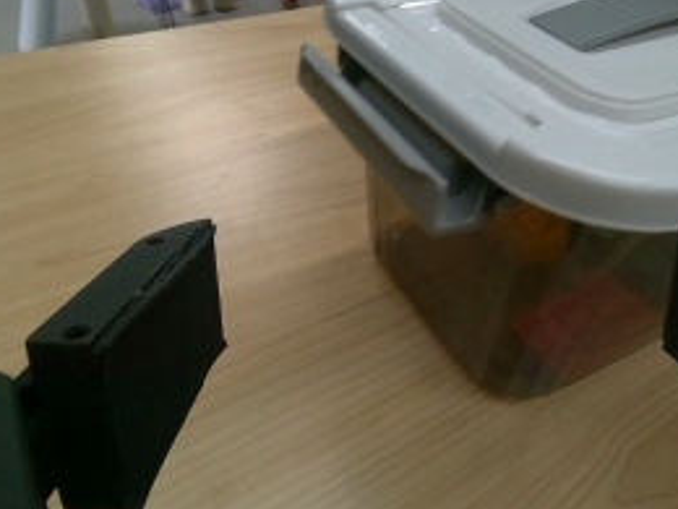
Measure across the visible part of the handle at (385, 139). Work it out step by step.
True size ≈ 2.1 cm
Edges: (367, 160), (409, 113)
Size in pixels = √((409 − 367)² + (160 − 113)²) = 63 px
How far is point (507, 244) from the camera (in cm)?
17.6
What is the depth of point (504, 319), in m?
0.196
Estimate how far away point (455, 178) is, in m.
0.157
